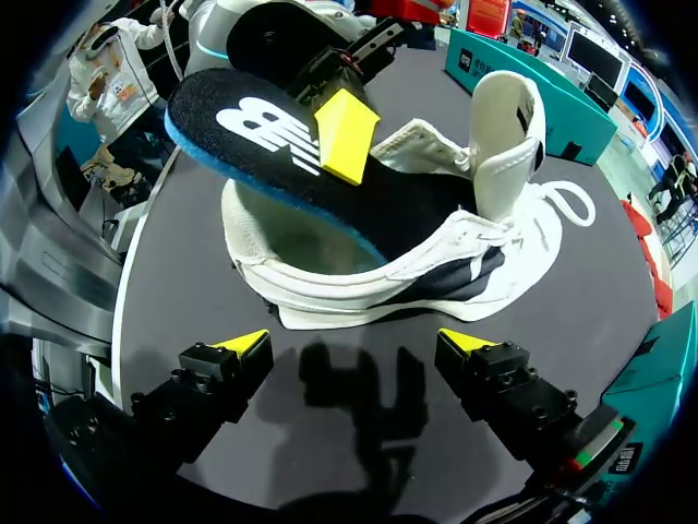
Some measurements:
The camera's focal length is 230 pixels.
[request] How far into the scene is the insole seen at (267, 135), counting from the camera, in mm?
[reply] 68 millimeters
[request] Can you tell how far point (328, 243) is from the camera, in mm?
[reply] 122 millimeters
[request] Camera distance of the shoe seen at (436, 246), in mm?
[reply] 98 millimeters
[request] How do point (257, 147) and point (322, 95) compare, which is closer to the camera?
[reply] point (257, 147)
